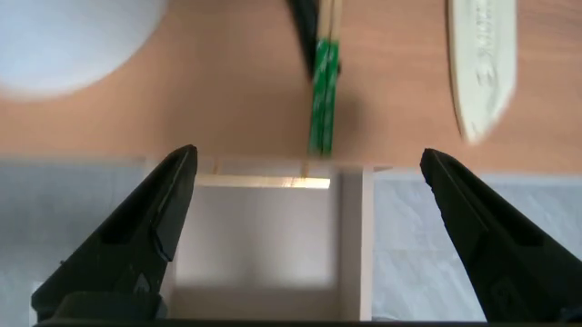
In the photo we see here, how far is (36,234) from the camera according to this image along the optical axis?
3.008ft

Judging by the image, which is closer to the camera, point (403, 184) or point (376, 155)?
point (376, 155)

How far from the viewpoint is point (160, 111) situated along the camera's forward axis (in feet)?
0.640

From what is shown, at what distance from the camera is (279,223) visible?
600mm

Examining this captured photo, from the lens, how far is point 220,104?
0.200 meters

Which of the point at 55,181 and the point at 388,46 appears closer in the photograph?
the point at 388,46

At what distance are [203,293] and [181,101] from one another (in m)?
0.489

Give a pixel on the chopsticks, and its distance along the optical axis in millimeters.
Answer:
[323,82], 204 millimeters

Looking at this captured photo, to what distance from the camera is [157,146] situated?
194mm

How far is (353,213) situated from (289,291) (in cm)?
20.7

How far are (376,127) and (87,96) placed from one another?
7.61 inches

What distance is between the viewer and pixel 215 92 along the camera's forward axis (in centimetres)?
20.0

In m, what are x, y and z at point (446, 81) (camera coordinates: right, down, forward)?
(0.114, -0.059, 0.215)

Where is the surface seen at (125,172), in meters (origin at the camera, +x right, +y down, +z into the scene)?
(-0.511, 0.029, 0.925)

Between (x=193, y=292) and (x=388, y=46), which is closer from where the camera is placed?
(x=388, y=46)

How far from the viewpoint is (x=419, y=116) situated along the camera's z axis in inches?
8.39

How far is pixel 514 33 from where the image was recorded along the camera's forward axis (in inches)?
8.73

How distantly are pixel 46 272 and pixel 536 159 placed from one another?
4.042 ft
